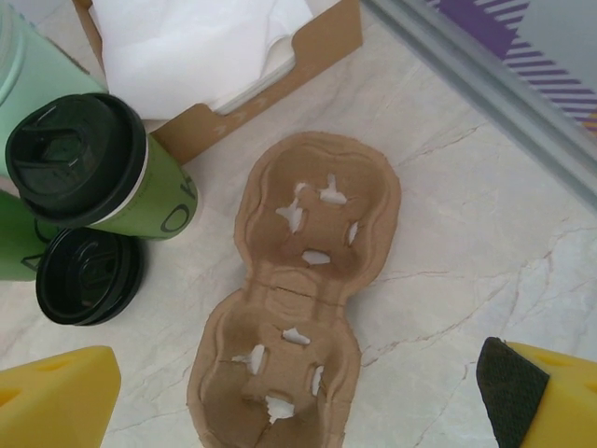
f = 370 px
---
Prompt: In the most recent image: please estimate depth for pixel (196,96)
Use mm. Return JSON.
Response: {"answer_mm": 306}

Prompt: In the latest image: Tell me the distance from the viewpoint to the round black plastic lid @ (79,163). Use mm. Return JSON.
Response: {"answer_mm": 209}

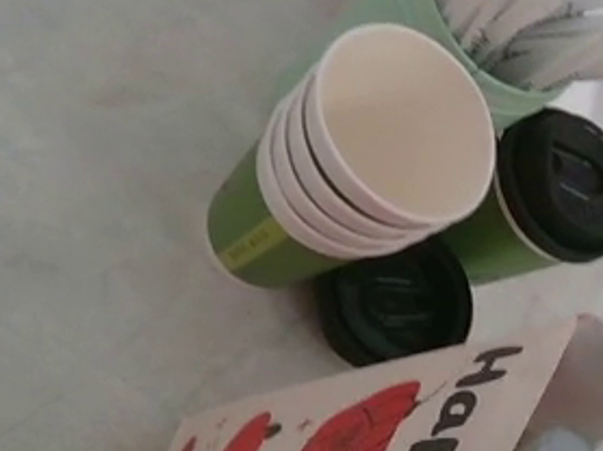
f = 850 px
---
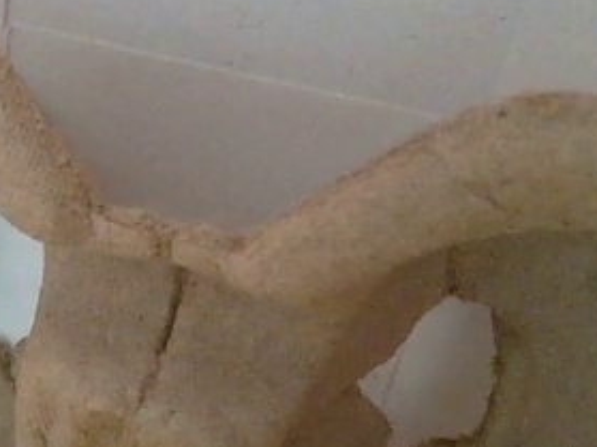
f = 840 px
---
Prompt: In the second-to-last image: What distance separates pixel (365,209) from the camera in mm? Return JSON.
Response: {"answer_mm": 337}

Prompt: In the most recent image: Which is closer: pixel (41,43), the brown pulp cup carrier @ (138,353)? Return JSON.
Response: {"answer": "brown pulp cup carrier @ (138,353)"}

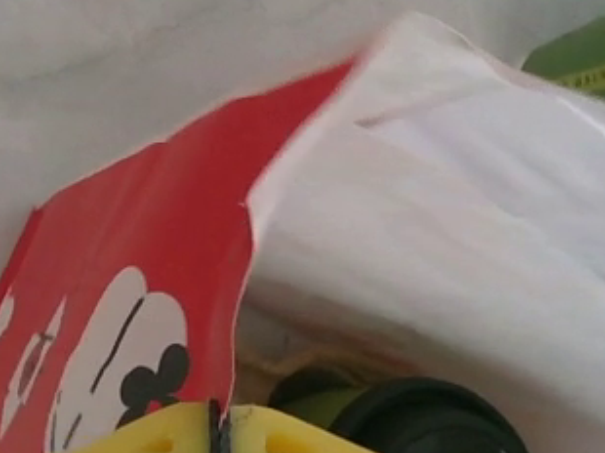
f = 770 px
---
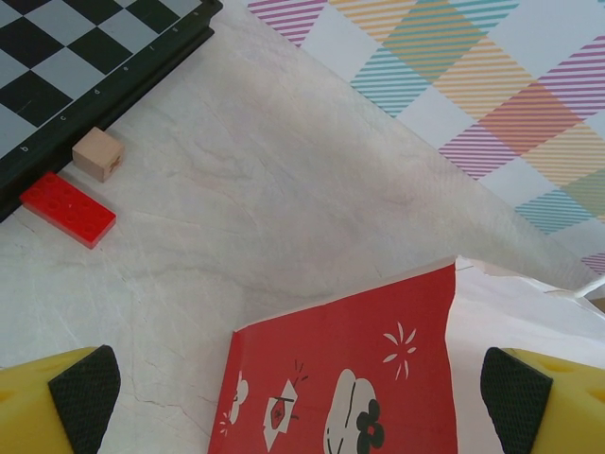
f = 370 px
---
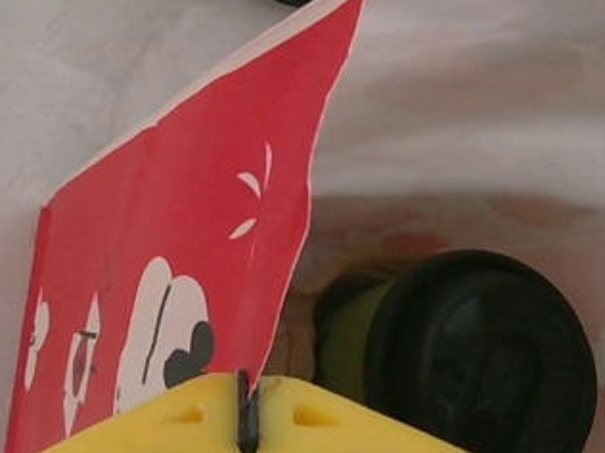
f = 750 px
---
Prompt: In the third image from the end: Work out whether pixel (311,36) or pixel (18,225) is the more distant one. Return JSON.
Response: {"answer": "pixel (311,36)"}

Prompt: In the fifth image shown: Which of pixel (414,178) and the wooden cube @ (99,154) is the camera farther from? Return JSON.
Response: {"answer": "pixel (414,178)"}

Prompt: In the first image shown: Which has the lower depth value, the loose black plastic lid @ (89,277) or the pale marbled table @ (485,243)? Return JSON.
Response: {"answer": "pale marbled table"}

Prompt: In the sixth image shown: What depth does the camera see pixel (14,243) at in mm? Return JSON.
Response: {"answer_mm": 317}

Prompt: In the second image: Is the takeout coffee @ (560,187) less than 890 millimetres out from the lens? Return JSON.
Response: {"answer": true}

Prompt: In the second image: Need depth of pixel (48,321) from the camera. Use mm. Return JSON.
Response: {"answer_mm": 414}

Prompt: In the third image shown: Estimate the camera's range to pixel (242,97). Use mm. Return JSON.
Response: {"answer_mm": 114}

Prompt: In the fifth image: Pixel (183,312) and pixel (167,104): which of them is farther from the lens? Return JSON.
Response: {"answer": "pixel (167,104)"}

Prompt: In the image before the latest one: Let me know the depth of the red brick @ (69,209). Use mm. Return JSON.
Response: {"answer_mm": 300}

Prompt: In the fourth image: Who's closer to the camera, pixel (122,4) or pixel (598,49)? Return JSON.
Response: {"answer": "pixel (122,4)"}

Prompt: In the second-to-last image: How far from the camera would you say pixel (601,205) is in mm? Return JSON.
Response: {"answer_mm": 563}

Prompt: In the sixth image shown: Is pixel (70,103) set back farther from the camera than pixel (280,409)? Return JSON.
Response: {"answer": true}

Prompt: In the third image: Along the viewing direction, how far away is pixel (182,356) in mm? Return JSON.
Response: {"answer_mm": 78}

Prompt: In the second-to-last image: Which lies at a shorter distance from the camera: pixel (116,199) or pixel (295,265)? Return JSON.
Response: {"answer": "pixel (116,199)"}

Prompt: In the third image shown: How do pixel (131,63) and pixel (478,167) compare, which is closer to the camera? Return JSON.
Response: {"answer": "pixel (478,167)"}

